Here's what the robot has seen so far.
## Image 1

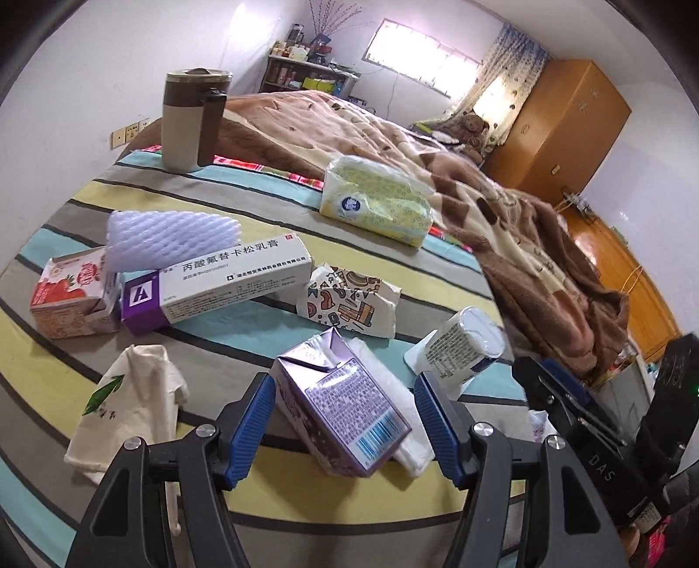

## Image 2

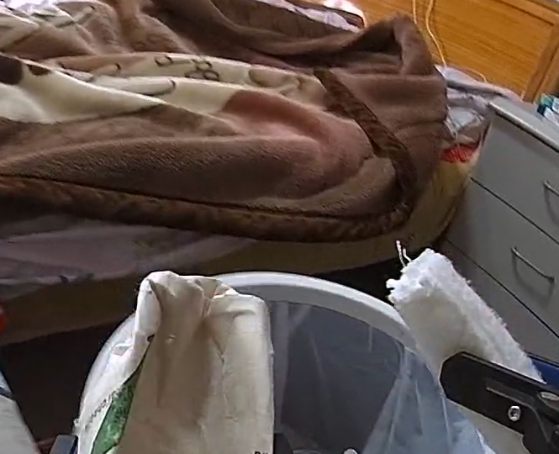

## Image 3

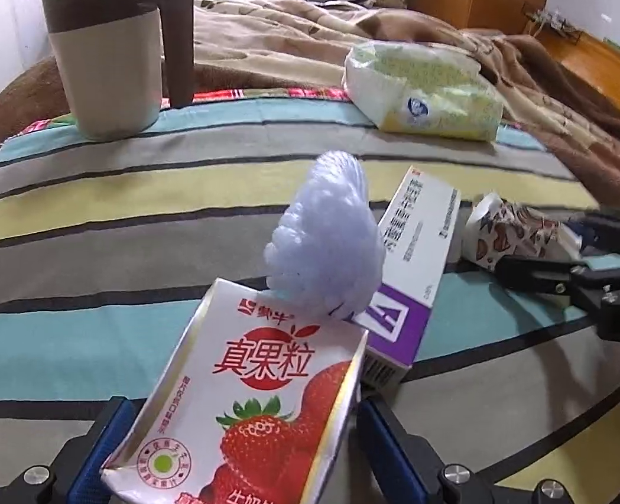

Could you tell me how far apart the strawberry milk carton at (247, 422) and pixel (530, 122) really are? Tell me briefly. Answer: It's about 31.2 inches.
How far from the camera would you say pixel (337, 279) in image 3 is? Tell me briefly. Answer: It's 3.8 inches away.
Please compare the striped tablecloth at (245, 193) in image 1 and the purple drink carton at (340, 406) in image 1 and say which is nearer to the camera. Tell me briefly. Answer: The purple drink carton is nearer.
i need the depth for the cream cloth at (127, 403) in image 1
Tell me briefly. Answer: I'd say 3.8 inches.
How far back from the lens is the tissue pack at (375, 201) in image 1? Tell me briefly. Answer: Looks like 11.7 inches.
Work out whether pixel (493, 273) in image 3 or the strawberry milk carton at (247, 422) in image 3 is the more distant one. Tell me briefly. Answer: I think pixel (493, 273) in image 3.
